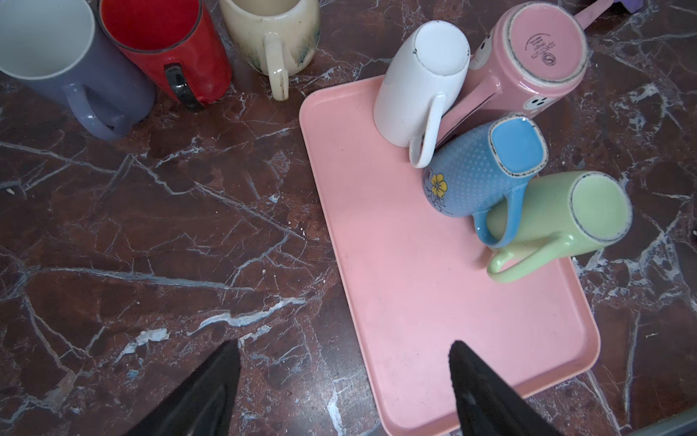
To bring the jaws onto the green mug at (577, 206) vertically in the wrist view, the gripper should travel 5 mm up.
Straight-line range from the fingertips to the white mug at (424, 76): 215 mm.
With respect to the fingers, the green mug at (577, 206) is located on the right.
In the photo, the pink tray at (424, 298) is found to the right of the gripper.
To face the blue mug at (482, 168) head-on, the arm should shift in its camera frame up.
Along the tool axis, the pink tray sits beyond the tool tip by 150 mm.
The z-distance from the camera to the green mug at (577, 206) is 202 mm.
